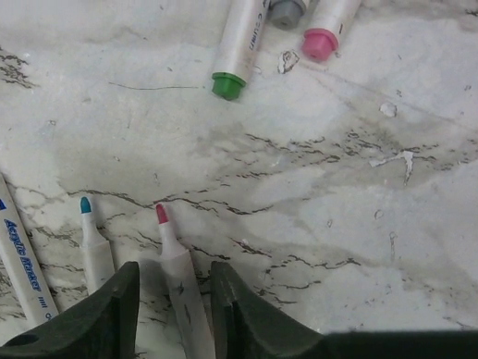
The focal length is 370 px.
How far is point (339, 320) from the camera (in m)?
0.150
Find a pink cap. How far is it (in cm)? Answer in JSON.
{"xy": [319, 43], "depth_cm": 12.5}
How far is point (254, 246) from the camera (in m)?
0.149
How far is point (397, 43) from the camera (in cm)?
13.1
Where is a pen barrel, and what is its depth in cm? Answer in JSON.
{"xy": [177, 268], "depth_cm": 15.1}
